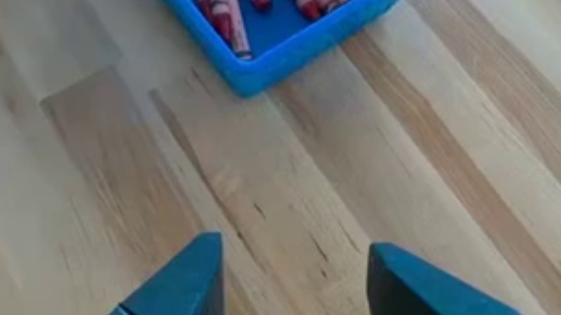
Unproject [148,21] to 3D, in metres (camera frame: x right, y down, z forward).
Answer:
(-0.064, -0.066, 0.288)

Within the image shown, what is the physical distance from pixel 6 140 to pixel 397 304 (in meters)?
0.222

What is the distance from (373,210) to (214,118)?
8.2 centimetres

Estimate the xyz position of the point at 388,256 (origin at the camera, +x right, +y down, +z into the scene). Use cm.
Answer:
(1.7, 1.6, 9.8)

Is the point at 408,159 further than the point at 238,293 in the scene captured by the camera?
Yes

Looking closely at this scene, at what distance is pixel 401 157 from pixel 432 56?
0.056 meters

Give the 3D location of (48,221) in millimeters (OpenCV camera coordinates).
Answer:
(-98, 27, 250)

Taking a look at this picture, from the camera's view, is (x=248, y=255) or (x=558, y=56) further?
(x=558, y=56)

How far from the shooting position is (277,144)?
0.270 metres

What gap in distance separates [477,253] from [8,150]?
0.209 metres

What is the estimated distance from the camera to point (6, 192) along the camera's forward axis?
253mm

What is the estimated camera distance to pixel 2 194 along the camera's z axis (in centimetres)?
25.3

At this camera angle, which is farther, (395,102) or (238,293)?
(395,102)

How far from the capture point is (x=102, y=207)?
0.834 ft

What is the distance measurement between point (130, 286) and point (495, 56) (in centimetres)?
20.1

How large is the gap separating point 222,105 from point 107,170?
0.059m

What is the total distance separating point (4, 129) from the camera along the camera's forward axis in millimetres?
263

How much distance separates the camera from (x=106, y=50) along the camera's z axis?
0.921ft

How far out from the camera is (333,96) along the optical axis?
281 mm

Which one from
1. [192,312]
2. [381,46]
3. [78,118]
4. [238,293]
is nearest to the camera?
[192,312]

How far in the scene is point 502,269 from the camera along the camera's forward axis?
0.846 ft

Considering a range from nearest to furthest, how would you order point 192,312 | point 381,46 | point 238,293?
point 192,312 → point 238,293 → point 381,46

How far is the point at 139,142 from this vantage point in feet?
0.872
